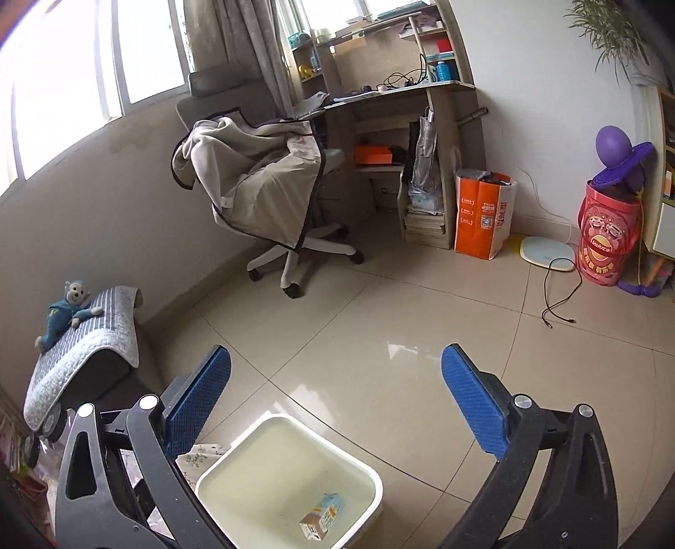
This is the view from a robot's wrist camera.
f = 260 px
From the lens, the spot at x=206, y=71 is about 86.7 cm away.
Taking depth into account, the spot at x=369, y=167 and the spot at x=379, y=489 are 139.4 cm apart.
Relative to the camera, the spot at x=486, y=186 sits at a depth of 80.5 cm.
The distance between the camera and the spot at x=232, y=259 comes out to 136.3 cm.
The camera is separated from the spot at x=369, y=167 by 133.0 cm.
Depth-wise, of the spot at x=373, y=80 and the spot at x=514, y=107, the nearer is the spot at x=514, y=107.
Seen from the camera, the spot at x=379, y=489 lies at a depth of 23.0 cm.
